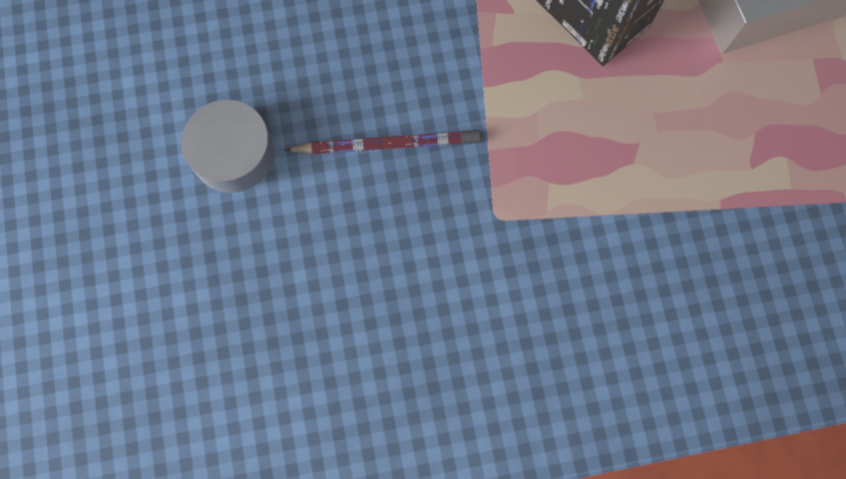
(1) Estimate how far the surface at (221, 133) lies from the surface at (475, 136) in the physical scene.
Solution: 18.0 centimeters.
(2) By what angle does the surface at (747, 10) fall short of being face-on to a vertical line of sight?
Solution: 1 deg.
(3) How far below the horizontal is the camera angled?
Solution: 76 deg.
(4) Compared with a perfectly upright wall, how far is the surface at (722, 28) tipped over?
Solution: 0 deg.
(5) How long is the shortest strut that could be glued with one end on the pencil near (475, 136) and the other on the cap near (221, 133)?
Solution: 0.8 centimeters.
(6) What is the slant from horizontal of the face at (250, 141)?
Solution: 0 deg.
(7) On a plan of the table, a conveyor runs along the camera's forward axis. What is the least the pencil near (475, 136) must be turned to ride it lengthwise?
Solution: 86 deg.
